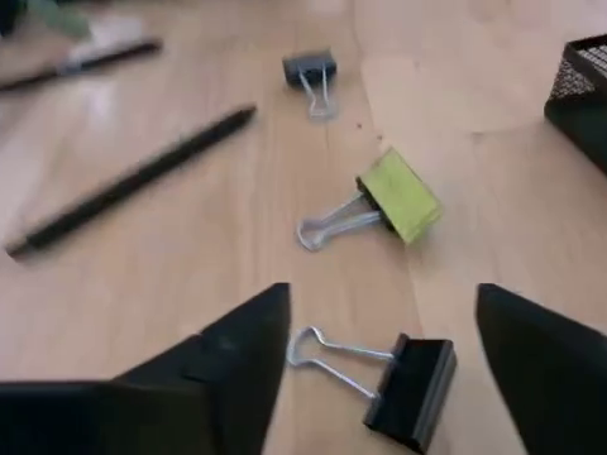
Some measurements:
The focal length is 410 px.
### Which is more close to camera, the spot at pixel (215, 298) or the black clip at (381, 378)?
the black clip at (381, 378)

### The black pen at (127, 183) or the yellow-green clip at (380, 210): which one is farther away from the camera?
the black pen

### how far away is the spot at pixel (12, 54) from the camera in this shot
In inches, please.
15.0 inches

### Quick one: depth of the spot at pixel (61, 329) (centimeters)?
17.5 centimeters

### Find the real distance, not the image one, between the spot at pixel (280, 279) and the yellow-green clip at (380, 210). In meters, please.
0.053 meters

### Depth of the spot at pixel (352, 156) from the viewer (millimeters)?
215 millimeters

